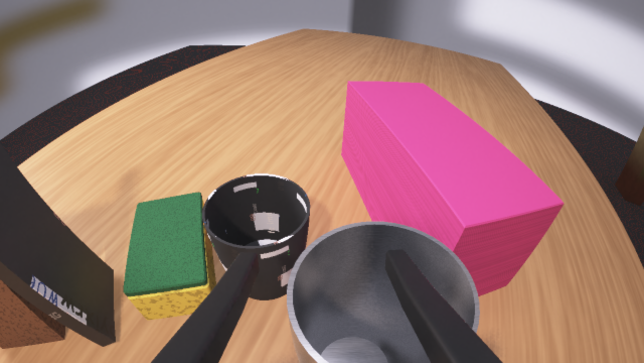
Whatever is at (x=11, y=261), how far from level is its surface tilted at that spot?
~76 deg

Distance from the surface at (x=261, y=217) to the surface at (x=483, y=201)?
~0.16m

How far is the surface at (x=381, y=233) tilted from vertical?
~0 deg

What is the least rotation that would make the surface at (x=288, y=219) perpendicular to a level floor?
~6 deg

